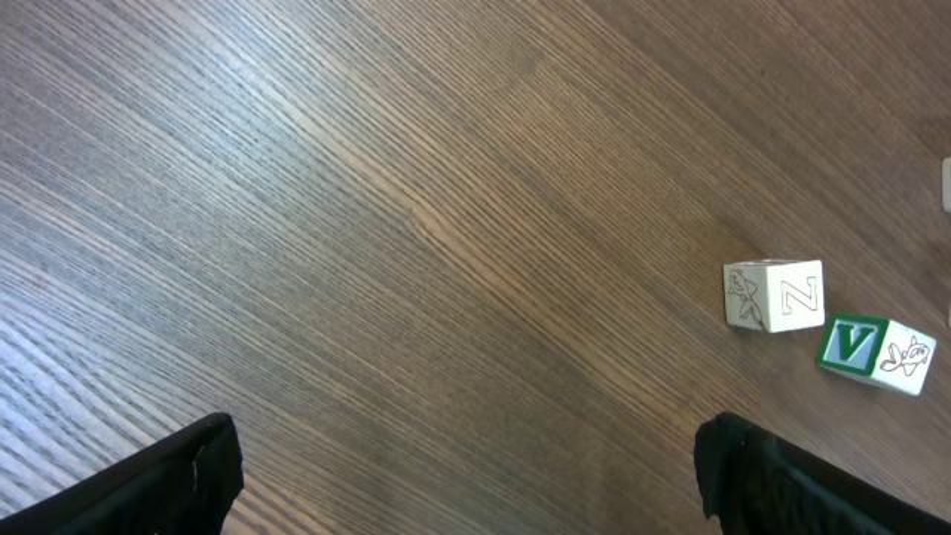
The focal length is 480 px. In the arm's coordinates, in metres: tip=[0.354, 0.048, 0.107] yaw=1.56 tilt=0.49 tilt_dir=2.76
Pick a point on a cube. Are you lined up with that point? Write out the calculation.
Cube: at (774, 292)
Where the gripper would land: (423, 343)
Offset right in the picture ≈ 0.153 m
Offset up in the picture ≈ 0.025 m
Picture right, in the arm's axes = (cos(yaw), sin(yaw)) = (cos(1.56), sin(1.56)) = (0.011, 1.000)
Picture up, in the arm's axes = (-sin(yaw), cos(yaw)) = (-1.000, 0.011)
Move = offset right * picture right + offset up * picture up = 0.153 * (0.011, 1.000) + 0.025 * (-1.000, 0.011) = (-0.023, 0.153) m
New position = tip + move = (0.354, 0.048) + (-0.023, 0.153) = (0.331, 0.201) m
Distance to move = sqrt((-0.023)^2 + 0.153^2) = 0.155 m
Lined up (within 0.02 m)? 0.155 >= 0.02, so no
